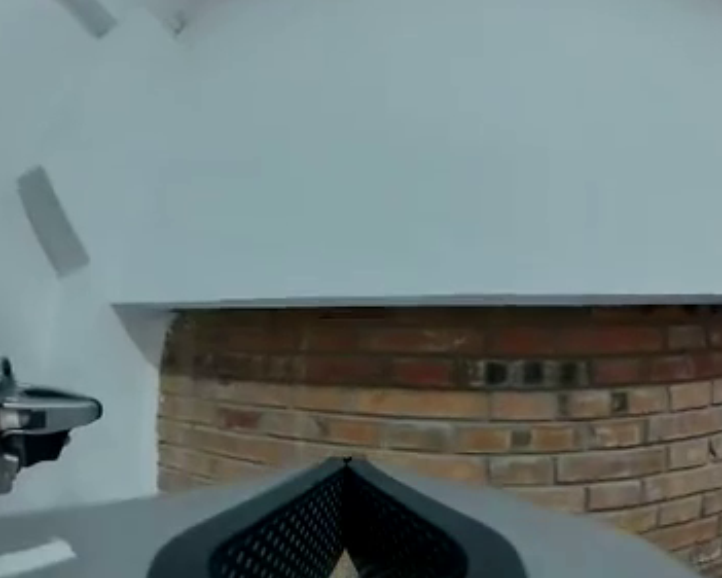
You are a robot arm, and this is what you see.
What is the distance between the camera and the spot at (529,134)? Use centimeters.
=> 45.3 cm
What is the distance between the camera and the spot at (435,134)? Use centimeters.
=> 48.4 cm
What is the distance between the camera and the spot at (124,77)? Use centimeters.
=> 56.2 cm
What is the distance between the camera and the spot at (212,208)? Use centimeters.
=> 53.8 cm
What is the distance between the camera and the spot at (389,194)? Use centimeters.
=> 47.2 cm
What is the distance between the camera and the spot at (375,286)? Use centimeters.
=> 44.1 cm
